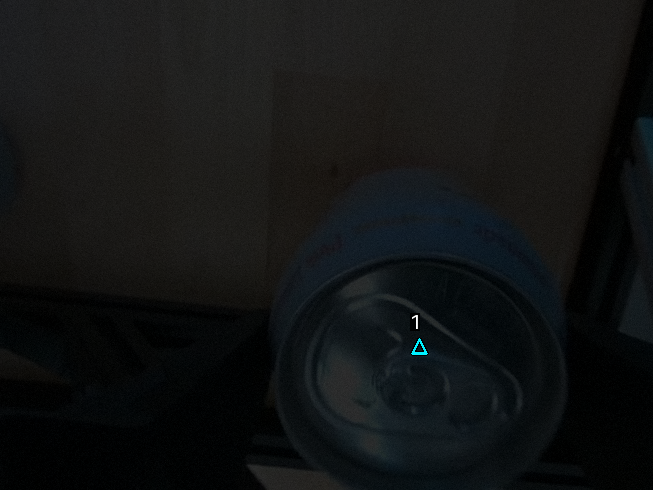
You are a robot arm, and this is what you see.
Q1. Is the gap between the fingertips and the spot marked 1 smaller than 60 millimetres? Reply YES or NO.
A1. YES

